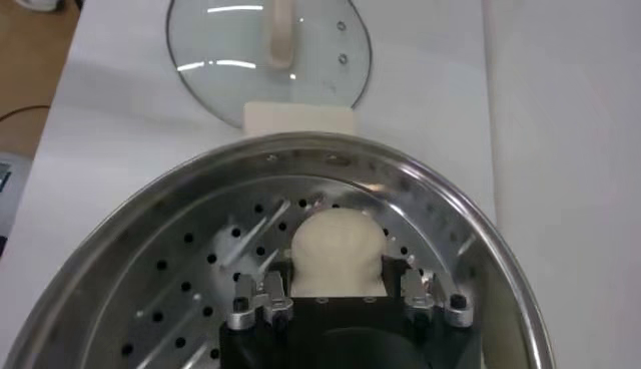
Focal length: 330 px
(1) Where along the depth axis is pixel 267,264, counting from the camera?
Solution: 24.8 cm
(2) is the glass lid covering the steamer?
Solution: No, the lid is off, lying on the table behind it.
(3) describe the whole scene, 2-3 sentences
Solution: A round metal steamer with a perforated bottom sits on a white tabletop, and a black gripper with metal fittings reaches into it at a smooth cream bun-like item. A clear glass lid with a pale handle lies just beyond the steamer. A bit of brown floor and a dark cable show at the upper left.
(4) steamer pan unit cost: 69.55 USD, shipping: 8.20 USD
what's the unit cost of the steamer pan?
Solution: 69.55 USD
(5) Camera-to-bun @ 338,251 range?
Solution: 22.8 cm
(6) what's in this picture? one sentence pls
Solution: A black gripper is at a cream, bun-like object in a perforated metal steamer, with a glass lid lying behind it on a white surface.
